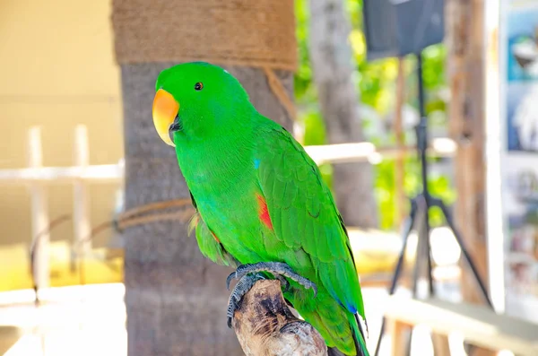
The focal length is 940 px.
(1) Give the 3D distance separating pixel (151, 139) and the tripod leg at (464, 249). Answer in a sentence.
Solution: Taking depth into account, pixel (151, 139) and the tripod leg at (464, 249) are 1.84 m apart.
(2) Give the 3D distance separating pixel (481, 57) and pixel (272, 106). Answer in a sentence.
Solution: Taking depth into account, pixel (481, 57) and pixel (272, 106) are 2.33 m apart.
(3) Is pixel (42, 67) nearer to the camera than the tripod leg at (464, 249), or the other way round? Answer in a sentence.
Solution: Comparing the tripod leg at (464, 249) and pixel (42, 67), the smaller distance from the camera belongs to pixel (42, 67).
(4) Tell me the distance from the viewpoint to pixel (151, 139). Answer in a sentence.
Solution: From where the picture was taken, pixel (151, 139) is about 2.26 m away.
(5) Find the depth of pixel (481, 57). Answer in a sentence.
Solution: In this image, the depth of pixel (481, 57) is roughly 4.34 m.
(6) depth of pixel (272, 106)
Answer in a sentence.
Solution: The range from the camera to pixel (272, 106) is 2.25 m.
